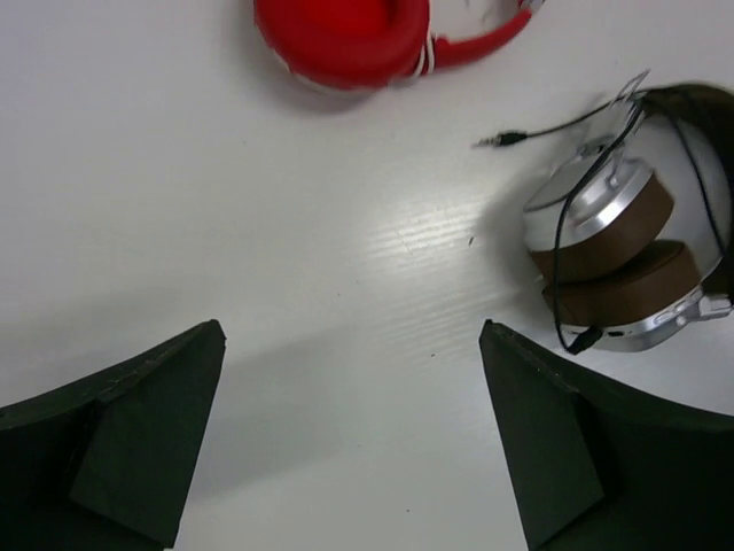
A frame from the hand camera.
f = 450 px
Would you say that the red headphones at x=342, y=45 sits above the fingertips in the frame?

Yes

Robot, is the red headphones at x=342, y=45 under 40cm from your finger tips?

Yes

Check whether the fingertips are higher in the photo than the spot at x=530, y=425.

Yes

